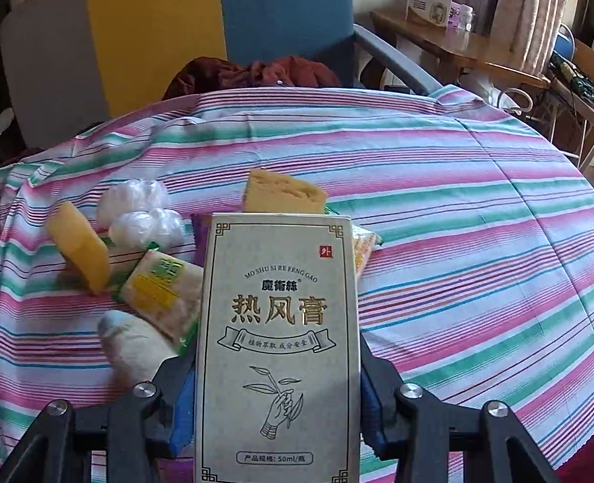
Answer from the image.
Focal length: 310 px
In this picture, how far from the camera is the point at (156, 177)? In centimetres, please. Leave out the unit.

31.8

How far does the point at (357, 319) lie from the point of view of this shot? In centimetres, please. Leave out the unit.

10.0

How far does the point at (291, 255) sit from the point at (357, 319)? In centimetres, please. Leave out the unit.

3.2

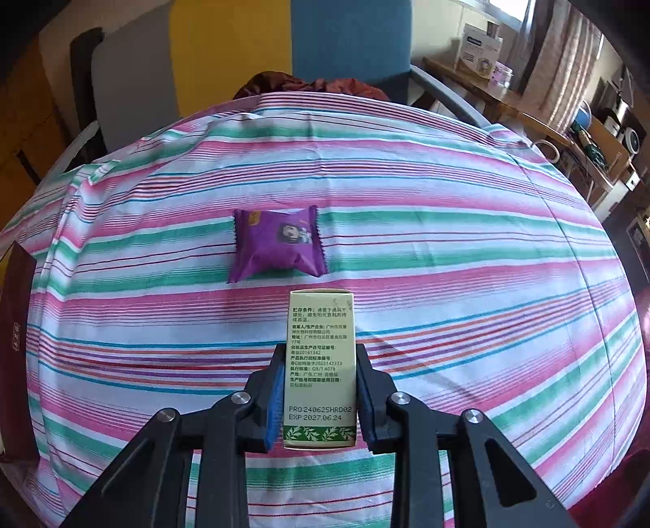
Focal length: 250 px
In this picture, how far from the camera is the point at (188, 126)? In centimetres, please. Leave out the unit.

25.7

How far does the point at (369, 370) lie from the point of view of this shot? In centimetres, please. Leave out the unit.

9.7

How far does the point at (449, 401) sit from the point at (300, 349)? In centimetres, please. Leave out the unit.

10.6

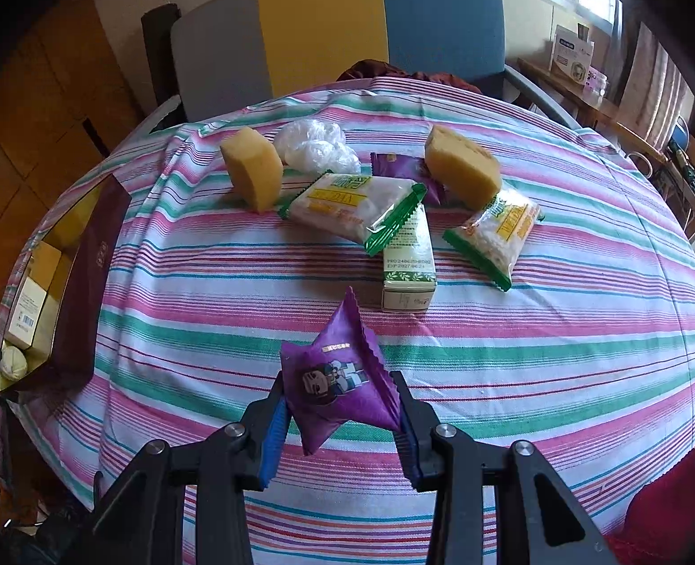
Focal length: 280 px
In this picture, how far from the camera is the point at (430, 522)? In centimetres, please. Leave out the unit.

10.0

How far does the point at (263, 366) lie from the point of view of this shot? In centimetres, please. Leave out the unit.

15.7

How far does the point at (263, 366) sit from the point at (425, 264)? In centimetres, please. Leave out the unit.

11.5

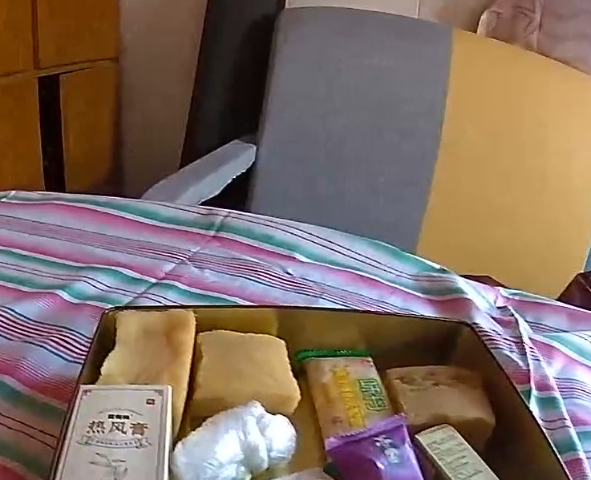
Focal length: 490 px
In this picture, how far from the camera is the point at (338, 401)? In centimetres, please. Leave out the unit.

30.7

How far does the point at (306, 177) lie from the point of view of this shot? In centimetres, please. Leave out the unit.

106.9

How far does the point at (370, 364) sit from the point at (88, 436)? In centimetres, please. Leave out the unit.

20.9

